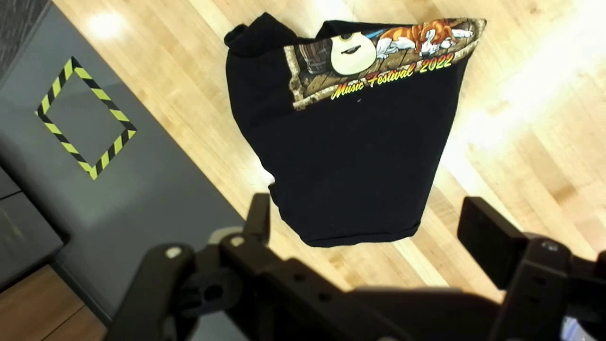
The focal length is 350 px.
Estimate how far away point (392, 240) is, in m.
0.506
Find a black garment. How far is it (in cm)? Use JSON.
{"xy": [359, 157], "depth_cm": 47.7}
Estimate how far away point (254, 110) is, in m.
0.482
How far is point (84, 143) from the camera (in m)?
1.775
